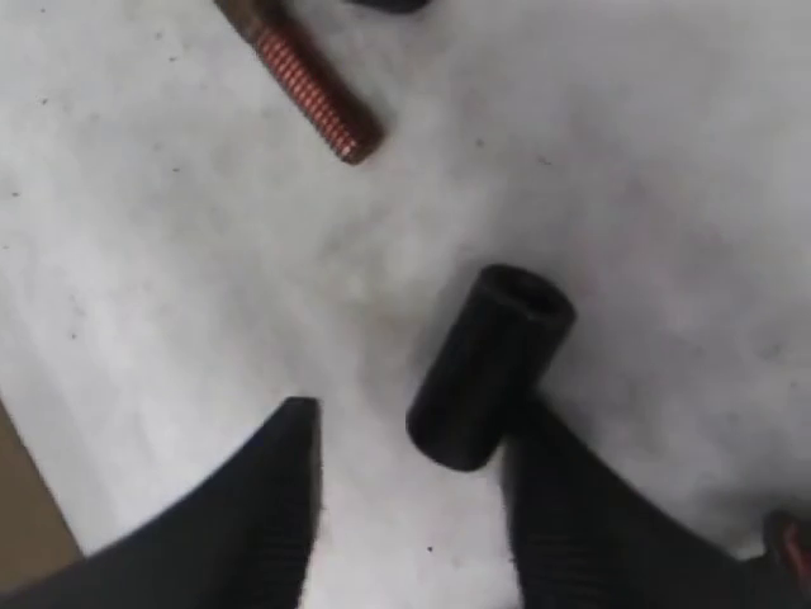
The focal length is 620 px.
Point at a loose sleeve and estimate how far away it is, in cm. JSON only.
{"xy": [493, 363], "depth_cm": 9.8}
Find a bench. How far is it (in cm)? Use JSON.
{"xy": [634, 190], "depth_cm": 9.7}
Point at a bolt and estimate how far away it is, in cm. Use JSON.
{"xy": [311, 95], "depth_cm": 10.9}
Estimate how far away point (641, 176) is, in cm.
9.7
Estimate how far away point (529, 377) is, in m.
0.100
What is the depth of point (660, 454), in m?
0.106
